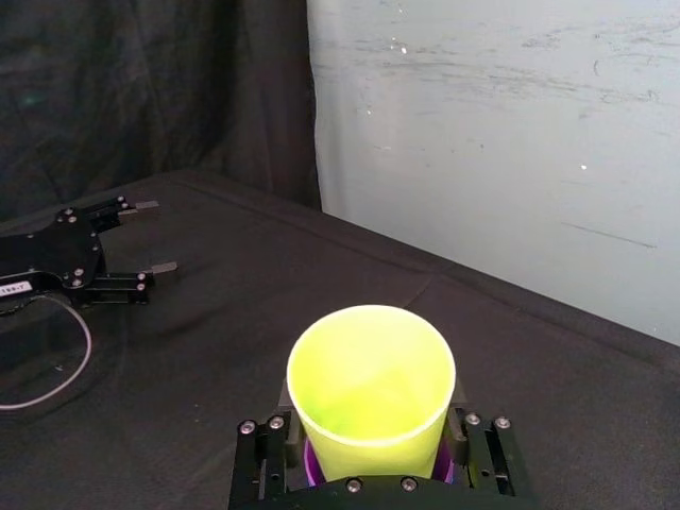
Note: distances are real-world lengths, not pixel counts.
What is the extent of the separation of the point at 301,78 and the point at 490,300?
56.0cm

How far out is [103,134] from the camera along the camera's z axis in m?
0.69

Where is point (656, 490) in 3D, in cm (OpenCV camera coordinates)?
(18.5, 13.6, 24.7)

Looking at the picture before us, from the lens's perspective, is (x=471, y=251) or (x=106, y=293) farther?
(x=471, y=251)

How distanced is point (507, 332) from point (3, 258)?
40.1 cm

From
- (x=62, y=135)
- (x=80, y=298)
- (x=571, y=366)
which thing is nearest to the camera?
(x=80, y=298)

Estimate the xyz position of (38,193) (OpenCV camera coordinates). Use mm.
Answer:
(-492, -109, 667)

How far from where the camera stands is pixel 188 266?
499 millimetres

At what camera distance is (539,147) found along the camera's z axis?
0.61 m

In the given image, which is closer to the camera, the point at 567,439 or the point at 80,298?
the point at 567,439

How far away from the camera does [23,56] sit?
0.59 meters

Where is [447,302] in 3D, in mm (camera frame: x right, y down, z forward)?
(102, 40, 410)

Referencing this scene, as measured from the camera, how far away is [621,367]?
0.33 m

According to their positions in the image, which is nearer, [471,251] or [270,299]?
[270,299]

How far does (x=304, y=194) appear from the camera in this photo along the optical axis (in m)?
0.86

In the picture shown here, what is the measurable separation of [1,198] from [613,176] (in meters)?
0.89

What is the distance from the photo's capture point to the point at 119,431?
30.4cm

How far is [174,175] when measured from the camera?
2.544 feet

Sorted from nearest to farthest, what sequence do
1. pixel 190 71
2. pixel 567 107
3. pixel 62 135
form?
pixel 567 107 < pixel 62 135 < pixel 190 71

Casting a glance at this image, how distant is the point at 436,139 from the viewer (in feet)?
2.39

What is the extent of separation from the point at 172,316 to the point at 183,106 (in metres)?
0.49

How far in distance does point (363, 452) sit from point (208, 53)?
2.551 feet

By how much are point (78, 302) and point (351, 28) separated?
0.68 metres
